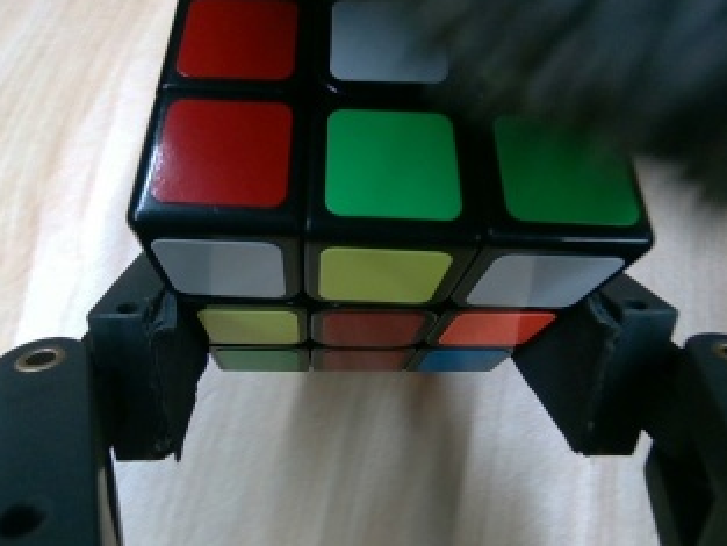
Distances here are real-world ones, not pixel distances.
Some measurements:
A straight line from point column 407, row 342 to point column 486, row 166 would be 38 mm long.
In the comparison between point column 207, row 509 and point column 407, row 342, the closer to the camera is point column 407, row 342.
Relative to the camera, point column 42, row 377 sits at a depth of 63 mm.
